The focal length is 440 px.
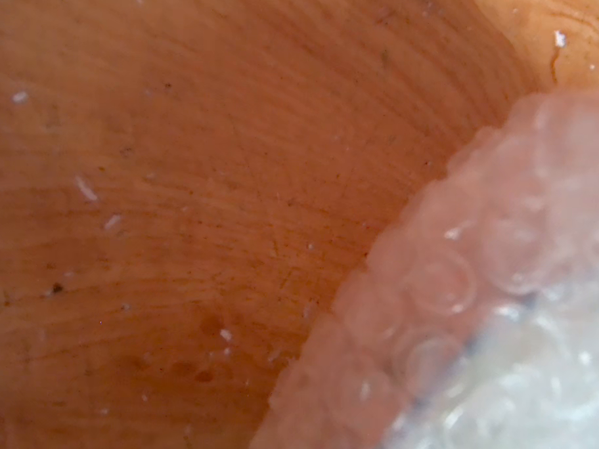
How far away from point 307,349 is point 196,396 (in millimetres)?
29

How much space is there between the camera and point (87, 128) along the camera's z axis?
88mm

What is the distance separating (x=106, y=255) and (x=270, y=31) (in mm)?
58

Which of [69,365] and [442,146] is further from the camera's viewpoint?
[442,146]

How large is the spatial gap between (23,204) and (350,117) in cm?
7.3

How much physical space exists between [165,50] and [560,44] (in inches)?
4.83

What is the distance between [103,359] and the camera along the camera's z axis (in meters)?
0.092

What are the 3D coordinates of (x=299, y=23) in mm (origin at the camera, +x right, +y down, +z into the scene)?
(0, -42, 105)

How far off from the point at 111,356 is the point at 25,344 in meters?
0.016

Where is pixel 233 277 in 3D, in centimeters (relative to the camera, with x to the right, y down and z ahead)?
(-1.5, 1.2, 10.3)

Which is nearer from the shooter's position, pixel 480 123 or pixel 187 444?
pixel 187 444

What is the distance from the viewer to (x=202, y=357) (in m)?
0.101

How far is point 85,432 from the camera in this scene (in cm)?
9.2

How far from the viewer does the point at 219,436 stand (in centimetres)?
10.5

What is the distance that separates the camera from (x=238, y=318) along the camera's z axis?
10.4 centimetres

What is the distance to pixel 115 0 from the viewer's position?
0.291ft

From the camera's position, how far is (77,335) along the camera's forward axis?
0.295ft

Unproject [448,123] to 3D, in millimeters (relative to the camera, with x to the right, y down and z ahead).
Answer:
(42, -26, 126)

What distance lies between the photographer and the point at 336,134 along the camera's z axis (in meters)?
0.111

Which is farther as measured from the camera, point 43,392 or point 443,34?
point 443,34
